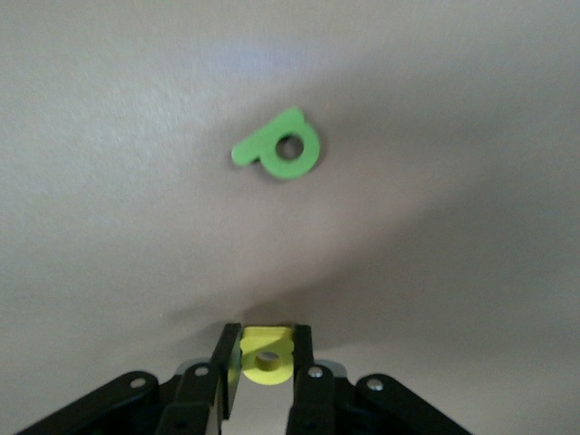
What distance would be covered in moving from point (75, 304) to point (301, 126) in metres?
0.136

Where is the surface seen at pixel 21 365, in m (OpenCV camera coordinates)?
(-0.138, 0.075, 0.177)

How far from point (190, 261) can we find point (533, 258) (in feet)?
0.511

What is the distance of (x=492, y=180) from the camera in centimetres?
14.9

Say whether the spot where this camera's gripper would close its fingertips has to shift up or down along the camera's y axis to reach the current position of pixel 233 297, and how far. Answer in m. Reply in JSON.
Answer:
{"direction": "up", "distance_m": 0.023}

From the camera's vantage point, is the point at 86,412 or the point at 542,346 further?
the point at 542,346

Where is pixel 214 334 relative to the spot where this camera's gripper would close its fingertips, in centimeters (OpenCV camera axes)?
(-2.7, -0.3, 0.7)

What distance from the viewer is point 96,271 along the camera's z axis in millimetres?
163

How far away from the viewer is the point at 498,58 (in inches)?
5.36

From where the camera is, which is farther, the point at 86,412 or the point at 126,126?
the point at 126,126

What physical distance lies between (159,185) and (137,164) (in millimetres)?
12

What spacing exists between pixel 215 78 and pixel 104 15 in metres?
0.048

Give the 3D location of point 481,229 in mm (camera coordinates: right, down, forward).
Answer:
(84, 5, 154)

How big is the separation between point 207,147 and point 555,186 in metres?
0.149

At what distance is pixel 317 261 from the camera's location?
0.160 meters

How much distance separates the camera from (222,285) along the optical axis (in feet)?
0.537

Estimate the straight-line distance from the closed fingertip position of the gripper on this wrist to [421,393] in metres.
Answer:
0.084

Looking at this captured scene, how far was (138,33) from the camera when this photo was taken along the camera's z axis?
0.136m

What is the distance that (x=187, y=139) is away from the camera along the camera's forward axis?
0.147 m

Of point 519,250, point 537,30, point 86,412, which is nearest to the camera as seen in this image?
point 86,412

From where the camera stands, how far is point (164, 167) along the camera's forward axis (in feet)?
0.491

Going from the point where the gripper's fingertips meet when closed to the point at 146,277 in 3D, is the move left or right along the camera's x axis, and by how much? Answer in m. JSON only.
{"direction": "left", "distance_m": 0.057}

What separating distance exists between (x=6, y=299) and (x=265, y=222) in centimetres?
13.2

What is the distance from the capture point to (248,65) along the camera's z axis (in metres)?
0.139

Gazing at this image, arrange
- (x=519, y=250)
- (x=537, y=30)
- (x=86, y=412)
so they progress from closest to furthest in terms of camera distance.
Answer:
(x=86, y=412)
(x=537, y=30)
(x=519, y=250)

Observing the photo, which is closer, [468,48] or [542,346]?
[468,48]

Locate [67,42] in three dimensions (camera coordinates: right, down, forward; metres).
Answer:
(-0.089, -0.070, 0.138)
